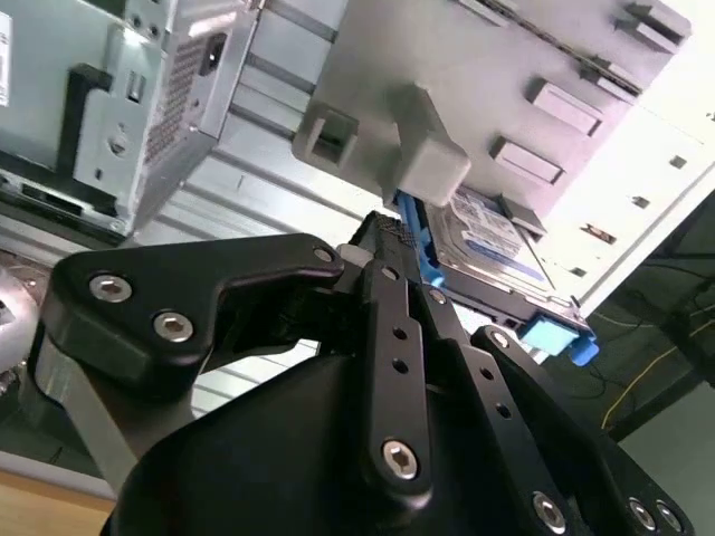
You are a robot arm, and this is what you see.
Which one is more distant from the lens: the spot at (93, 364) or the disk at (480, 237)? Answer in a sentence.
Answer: My answer is the disk at (480, 237).
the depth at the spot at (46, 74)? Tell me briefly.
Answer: Around 18.0 cm.
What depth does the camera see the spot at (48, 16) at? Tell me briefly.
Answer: Looks like 16.9 cm.
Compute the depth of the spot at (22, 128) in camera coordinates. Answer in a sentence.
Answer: It's about 19.2 cm away.
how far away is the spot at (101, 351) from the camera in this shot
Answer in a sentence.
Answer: The depth is 6.7 cm.
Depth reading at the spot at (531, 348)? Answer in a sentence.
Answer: Its depth is about 46.4 cm.
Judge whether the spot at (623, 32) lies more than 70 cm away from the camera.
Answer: No
